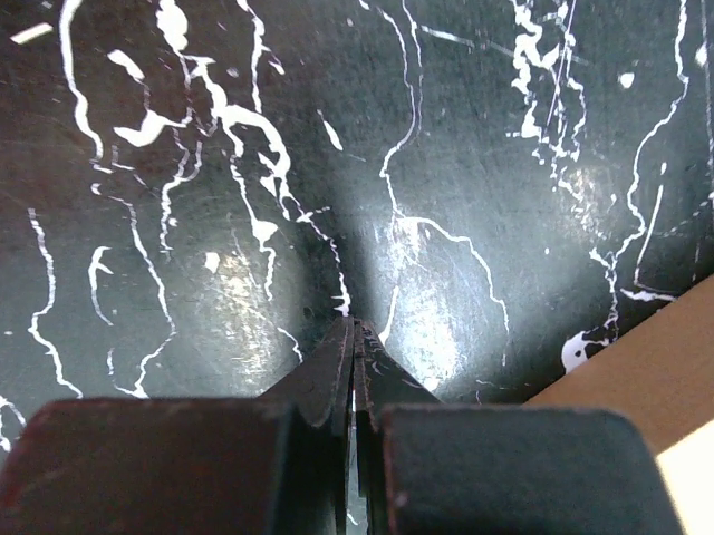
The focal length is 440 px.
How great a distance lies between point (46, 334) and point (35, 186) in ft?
0.168

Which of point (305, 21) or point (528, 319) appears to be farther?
point (528, 319)

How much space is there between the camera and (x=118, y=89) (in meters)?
0.139

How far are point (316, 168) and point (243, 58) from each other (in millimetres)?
42

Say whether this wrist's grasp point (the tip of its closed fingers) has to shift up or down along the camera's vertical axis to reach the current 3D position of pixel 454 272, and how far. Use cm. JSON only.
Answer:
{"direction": "up", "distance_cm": 1.9}

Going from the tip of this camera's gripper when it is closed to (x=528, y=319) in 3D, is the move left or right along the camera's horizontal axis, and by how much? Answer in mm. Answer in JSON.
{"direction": "right", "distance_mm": 64}

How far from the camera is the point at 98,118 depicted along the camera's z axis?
0.140m

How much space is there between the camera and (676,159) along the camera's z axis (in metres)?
0.153

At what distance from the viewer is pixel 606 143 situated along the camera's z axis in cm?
15.1

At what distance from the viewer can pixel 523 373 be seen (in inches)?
6.43

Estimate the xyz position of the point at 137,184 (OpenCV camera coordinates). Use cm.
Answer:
(-7.4, -2.9, 14.5)

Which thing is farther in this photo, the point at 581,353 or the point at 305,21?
the point at 581,353

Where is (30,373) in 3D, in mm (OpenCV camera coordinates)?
(-117, 37, 154)

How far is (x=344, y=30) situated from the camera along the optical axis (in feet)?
0.459

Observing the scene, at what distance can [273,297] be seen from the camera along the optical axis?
15.3 cm

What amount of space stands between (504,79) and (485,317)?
0.082 m

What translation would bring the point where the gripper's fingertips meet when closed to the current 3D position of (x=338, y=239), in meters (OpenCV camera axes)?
(-0.005, -0.031, 0.002)

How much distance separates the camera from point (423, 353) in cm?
15.9

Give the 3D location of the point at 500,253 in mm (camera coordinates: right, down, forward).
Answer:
(51, -6, 155)

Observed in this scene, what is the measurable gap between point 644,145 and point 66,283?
20.7 cm

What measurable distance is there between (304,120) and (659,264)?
0.139m

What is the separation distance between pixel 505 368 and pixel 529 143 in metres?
0.082

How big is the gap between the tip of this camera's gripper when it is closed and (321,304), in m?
0.015

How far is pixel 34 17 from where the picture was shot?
0.135 meters
